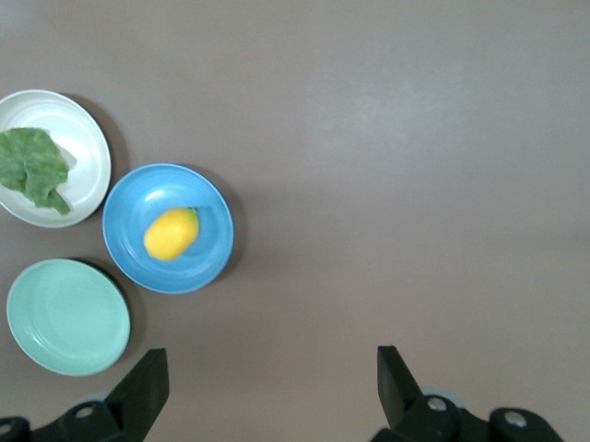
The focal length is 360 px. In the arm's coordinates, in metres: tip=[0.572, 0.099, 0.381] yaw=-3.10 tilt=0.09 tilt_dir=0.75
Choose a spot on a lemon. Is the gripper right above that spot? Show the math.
Lemon: at (172, 232)
Where the gripper would land: (306, 216)
Error right in the picture ≈ -0.184 m
Error up in the picture ≈ -0.013 m
Picture right, in the arm's axes = (cos(yaw), sin(yaw)) = (cos(-3.10), sin(-3.10)) = (-0.999, -0.042)
Picture up, in the arm's axes = (-sin(yaw), cos(yaw)) = (0.042, -0.999)
Move = error right * picture right + error up * picture up = -0.184 * (-0.999, -0.042) + (-0.013) * (0.042, -0.999) = (0.183, 0.021) m
Goal = tip + move = (0.572, 0.099) + (0.183, 0.021) = (0.755, 0.120) m
Distance to move = sqrt(0.183^2 + 0.021^2) = 0.184 m
Lined up (within 0.02 m)? 0.184 >= 0.02, so no
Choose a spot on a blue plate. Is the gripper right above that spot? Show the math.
Blue plate: at (152, 189)
Where the gripper would land: (306, 216)
Error right in the picture ≈ -0.233 m
Error up in the picture ≈ 0.044 m
Picture right, in the arm's axes = (cos(yaw), sin(yaw)) = (cos(-3.10), sin(-3.10)) = (-0.999, -0.042)
Picture up, in the arm's axes = (-sin(yaw), cos(yaw)) = (0.042, -0.999)
Move = error right * picture right + error up * picture up = -0.233 * (-0.999, -0.042) + 0.044 * (0.042, -0.999) = (0.235, -0.034) m
Goal = tip + move = (0.572, 0.099) + (0.235, -0.034) = (0.807, 0.065) m
Distance to move = sqrt(0.235^2 + (-0.034)^2) = 0.237 m
Lined up (within 0.02 m)? 0.237 >= 0.02, so no
